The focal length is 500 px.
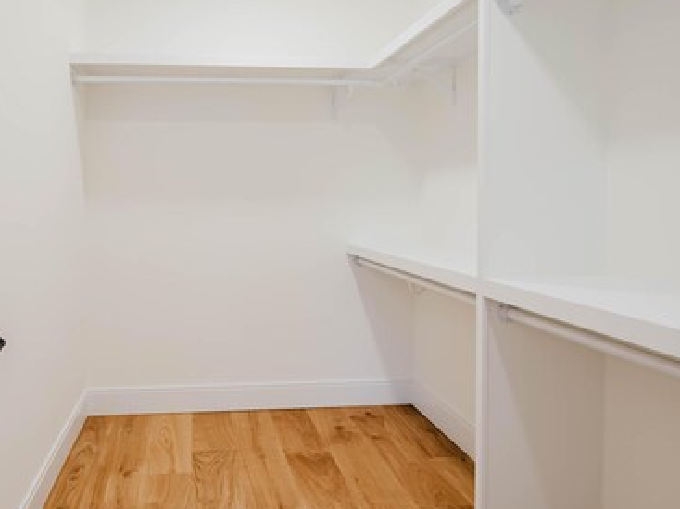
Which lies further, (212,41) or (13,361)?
(212,41)

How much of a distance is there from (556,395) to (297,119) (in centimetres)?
173

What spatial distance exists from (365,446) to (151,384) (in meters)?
1.11

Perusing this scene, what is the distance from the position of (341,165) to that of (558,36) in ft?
4.39

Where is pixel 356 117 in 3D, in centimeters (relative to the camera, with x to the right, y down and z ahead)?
(7, -74, 269)

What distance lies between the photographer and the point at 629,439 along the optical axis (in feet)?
5.22

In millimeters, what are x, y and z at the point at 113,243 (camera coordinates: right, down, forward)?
(-1166, -56, 2432)

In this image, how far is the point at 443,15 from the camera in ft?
5.47

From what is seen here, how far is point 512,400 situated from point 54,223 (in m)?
1.69

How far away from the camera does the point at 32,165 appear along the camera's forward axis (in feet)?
5.05

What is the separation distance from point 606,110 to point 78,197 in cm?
210

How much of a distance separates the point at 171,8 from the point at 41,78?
105 centimetres

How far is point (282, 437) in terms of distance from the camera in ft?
7.78

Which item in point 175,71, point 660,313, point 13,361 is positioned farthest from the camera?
point 175,71

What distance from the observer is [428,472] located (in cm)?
216

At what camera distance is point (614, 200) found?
5.19ft

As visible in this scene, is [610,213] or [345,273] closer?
[610,213]

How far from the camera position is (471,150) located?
231 centimetres

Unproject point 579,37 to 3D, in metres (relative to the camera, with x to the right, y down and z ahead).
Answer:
(0.67, -0.63, 1.54)

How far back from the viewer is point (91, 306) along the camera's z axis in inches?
95.4

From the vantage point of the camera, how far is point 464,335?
2.38m

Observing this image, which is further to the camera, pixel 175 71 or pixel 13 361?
pixel 175 71

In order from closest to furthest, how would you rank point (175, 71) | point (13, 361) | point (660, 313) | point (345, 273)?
point (660, 313) < point (13, 361) < point (175, 71) < point (345, 273)
